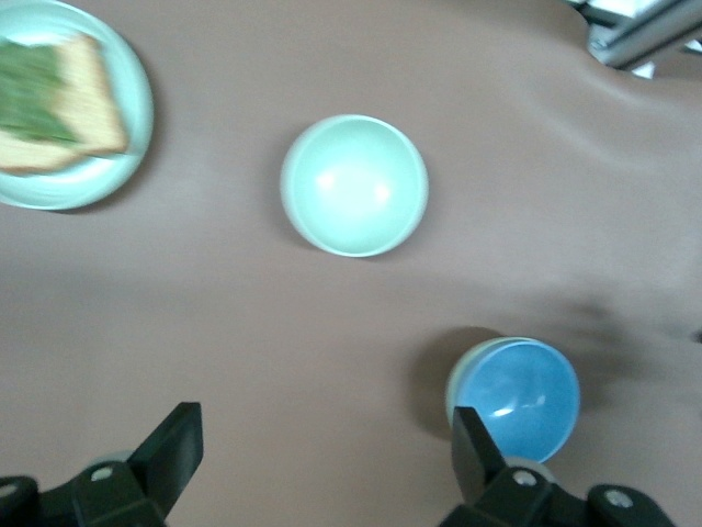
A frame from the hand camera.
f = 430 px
(1) tool tip to the green bowl at pixel 352,186, in tool frame
Solution: Right by 0.8 centimetres; up by 12.4 centimetres; forward by 30.4 centimetres.
(2) How far forward, along the gripper's axis, is the blue bowl at pixel 516,397 from the tips of the jaws?
Solution: 30.4 centimetres.
(3) How far apart sideways are the gripper tips and the plate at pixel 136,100, and in what direction?
Solution: Left by 21.1 centimetres.
(4) I need to line up with the blue bowl at pixel 516,397. How far sideways?
Solution: Right by 19.2 centimetres.
(5) how far up or down should you move the gripper, in its own frame, to line up on the plate?
Solution: Up by 20.8 centimetres.
